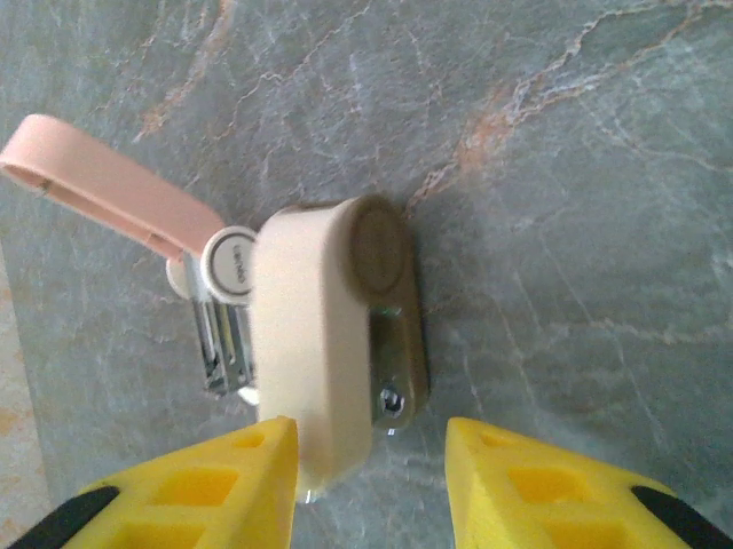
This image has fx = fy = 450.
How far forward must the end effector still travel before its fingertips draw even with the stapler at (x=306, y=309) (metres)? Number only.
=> 0.015
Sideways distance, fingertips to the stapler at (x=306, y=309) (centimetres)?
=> 1.4 to the left
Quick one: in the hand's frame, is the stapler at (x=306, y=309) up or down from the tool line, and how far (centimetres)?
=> 2.3 up
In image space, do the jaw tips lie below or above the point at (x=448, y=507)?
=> above
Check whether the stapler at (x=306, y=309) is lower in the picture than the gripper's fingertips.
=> no
